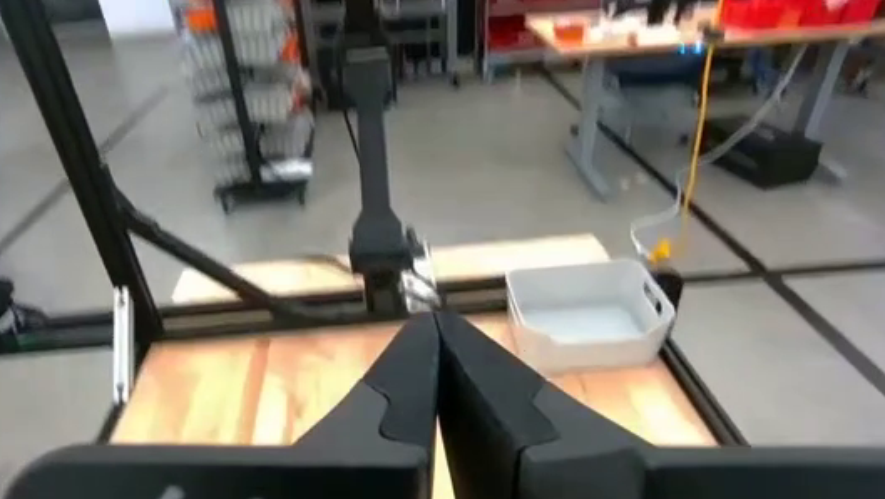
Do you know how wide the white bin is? Around 7.9 inches, I'd say.
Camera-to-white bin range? It's roughly 30.5 inches from the lens.
